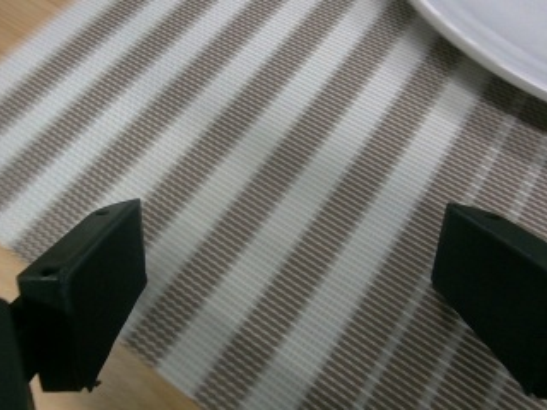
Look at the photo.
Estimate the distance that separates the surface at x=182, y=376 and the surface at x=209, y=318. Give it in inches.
0.6 in.
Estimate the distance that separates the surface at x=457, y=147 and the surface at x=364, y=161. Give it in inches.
1.2 in.
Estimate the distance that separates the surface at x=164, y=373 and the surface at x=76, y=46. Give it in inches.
4.6 in.
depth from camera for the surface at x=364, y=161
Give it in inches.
4.6 in.
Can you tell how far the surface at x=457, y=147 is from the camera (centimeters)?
11.9 cm.
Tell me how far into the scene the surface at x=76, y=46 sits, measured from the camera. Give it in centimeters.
13.2 cm.
